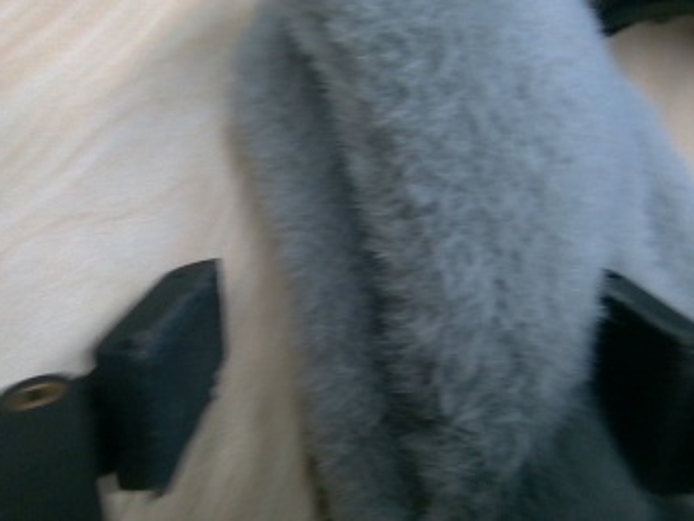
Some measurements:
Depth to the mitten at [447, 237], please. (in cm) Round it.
8
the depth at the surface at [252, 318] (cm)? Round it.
11
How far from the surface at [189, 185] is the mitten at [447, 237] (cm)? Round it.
7
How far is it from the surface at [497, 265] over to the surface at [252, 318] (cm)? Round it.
6
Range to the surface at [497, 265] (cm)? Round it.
8
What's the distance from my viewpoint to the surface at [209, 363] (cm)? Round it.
8
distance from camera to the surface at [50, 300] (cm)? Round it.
10
